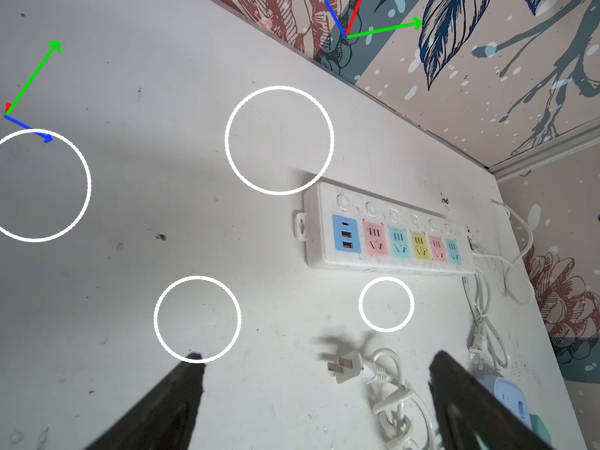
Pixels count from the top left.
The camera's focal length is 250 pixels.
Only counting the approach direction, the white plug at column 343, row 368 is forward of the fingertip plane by 0.079 metres.
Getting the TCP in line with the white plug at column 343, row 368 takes 0.025 metres to the right and 0.116 metres down.
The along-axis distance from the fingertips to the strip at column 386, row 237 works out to 0.188 metres.
